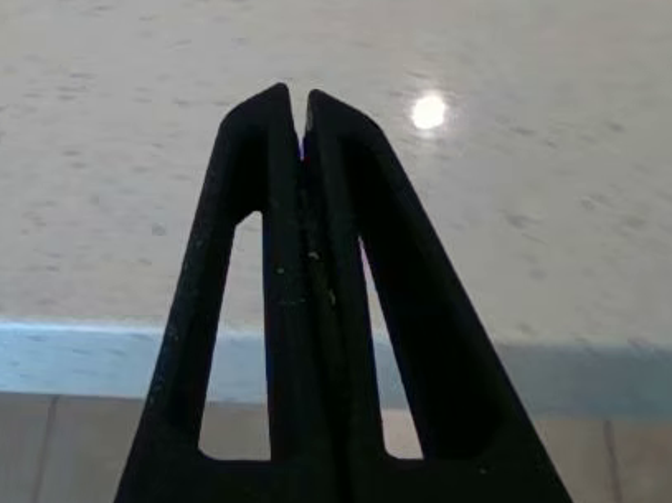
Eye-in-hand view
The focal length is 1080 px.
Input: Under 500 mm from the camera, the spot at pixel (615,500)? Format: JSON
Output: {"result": false}
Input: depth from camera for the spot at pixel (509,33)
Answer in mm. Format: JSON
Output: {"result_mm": 347}
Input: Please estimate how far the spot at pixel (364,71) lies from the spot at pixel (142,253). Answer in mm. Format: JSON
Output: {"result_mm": 94}
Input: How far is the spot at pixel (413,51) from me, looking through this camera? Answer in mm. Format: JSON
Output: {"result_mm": 342}
